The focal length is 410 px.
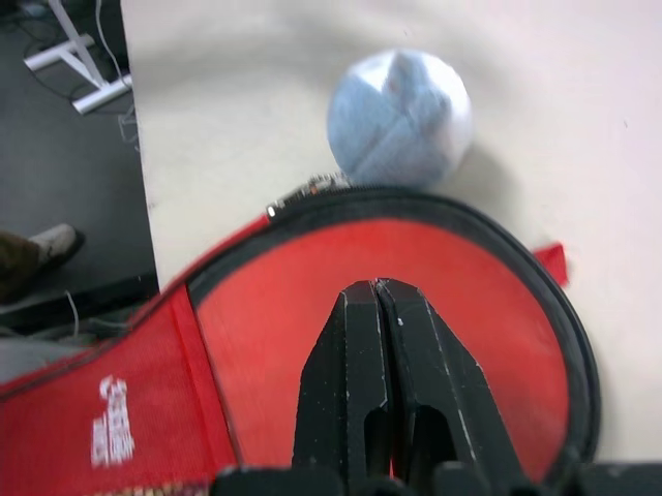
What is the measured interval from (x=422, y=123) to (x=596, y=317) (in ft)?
0.39

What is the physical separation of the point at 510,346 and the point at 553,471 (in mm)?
46

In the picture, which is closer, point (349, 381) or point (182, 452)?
point (349, 381)

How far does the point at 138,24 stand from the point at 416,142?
0.925 ft

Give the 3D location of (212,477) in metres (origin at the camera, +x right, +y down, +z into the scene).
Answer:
(-0.039, 0.079, 0.140)

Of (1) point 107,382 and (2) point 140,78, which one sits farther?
(2) point 140,78

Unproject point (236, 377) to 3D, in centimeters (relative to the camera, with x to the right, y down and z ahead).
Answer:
(-3.6, 5.1, 16.2)

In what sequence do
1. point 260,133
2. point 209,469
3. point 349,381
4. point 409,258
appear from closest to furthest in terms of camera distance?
point 349,381
point 209,469
point 409,258
point 260,133

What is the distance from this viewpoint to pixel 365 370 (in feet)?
0.21

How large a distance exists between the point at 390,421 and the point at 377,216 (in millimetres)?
147

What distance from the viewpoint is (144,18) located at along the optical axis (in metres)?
0.33

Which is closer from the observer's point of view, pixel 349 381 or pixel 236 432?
pixel 349 381

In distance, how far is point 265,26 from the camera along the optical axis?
32.2 centimetres

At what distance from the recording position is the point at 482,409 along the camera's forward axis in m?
0.06

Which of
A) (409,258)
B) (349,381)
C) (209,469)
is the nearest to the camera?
(349,381)

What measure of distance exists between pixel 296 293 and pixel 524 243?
120 mm

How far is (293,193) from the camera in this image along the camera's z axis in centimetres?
21.2

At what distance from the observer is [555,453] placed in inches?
5.75

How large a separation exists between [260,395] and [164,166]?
0.524 ft

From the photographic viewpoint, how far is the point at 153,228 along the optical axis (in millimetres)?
225

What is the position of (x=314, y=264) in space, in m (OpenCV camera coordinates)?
(-0.005, 0.007, 0.191)

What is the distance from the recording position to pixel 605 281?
195mm

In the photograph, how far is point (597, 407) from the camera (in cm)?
15.4
